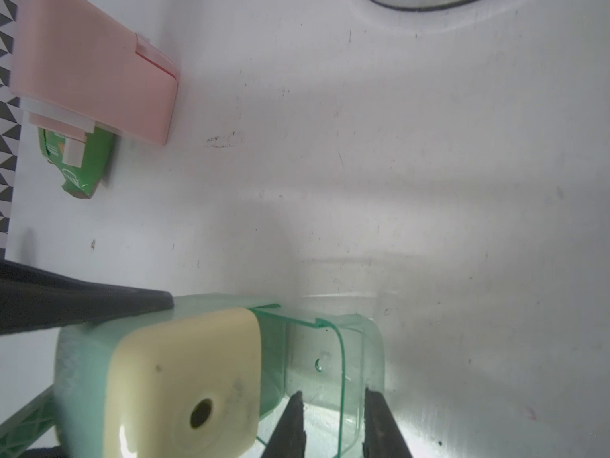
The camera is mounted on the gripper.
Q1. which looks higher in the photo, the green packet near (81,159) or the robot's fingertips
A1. the green packet near (81,159)

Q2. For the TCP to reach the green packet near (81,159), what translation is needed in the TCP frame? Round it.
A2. 19 cm to the left, 5 cm up, 16 cm forward

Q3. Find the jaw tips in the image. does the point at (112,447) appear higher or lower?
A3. lower

